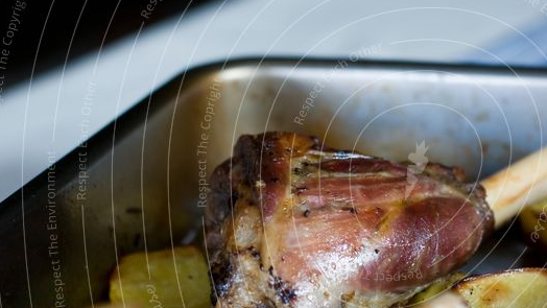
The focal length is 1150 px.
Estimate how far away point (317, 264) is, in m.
0.400
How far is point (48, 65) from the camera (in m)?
0.561
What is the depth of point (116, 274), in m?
0.446
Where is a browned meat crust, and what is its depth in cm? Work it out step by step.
Location: (326, 243)
Endpoints: (215, 281), (482, 191)
Apparent size = √((482 − 215)² + (281 − 191)²) = 282 px
True size ≈ 10.1 cm
Depth = focal length × true size ÷ apparent size = 1150 × 10.1 ÷ 282 = 41.2 cm
